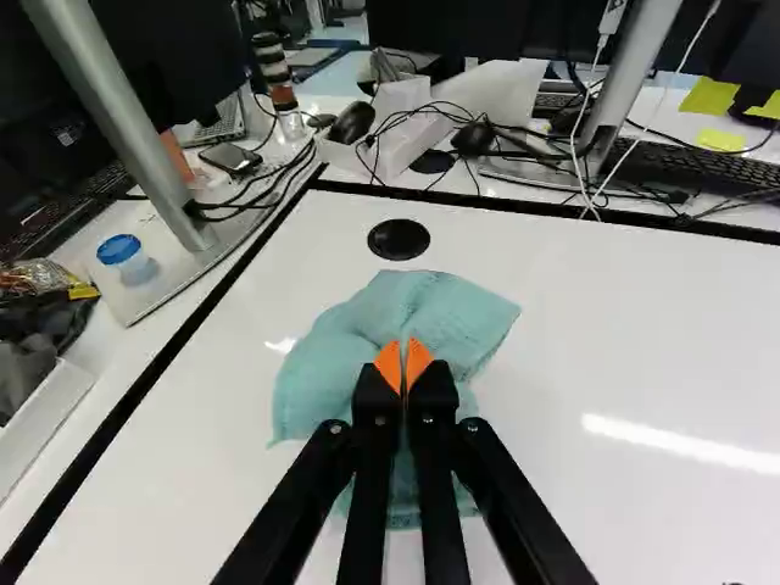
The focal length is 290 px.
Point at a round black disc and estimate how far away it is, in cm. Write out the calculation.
Location: (399, 238)
Opposite edges: (367, 240), (430, 240)
Span in pixels = 430 - 367 = 63 px
Physical span ≈ 8.8 cm
Depth = focal length × physical span / span in pixels = 290 × 8.8 / 63 = 40.5 cm
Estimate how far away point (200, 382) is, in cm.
27.8
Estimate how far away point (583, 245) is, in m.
0.384
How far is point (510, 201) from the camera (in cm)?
44.5
